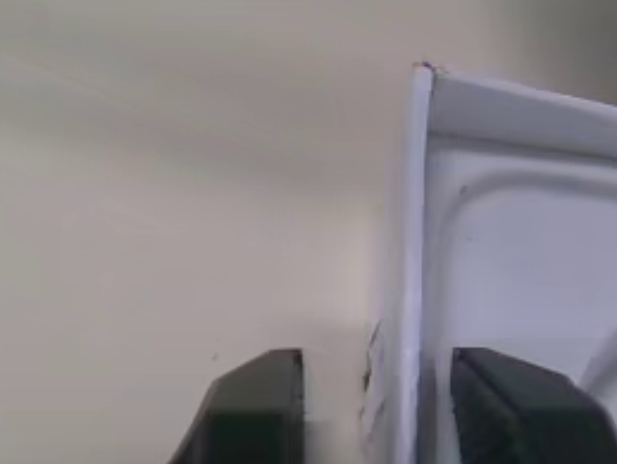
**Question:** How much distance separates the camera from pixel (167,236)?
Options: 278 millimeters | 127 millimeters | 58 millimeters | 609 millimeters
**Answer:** 127 millimeters

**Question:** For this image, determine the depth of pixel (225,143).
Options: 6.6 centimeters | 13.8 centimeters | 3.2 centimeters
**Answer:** 13.8 centimeters

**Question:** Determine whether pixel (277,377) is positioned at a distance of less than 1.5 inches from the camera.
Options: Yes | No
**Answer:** No

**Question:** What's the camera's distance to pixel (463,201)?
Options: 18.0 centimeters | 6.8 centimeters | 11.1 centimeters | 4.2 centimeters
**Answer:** 11.1 centimeters

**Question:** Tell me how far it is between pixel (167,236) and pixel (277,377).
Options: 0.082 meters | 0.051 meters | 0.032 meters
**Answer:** 0.051 meters

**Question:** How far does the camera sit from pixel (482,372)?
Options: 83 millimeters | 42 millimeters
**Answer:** 83 millimeters

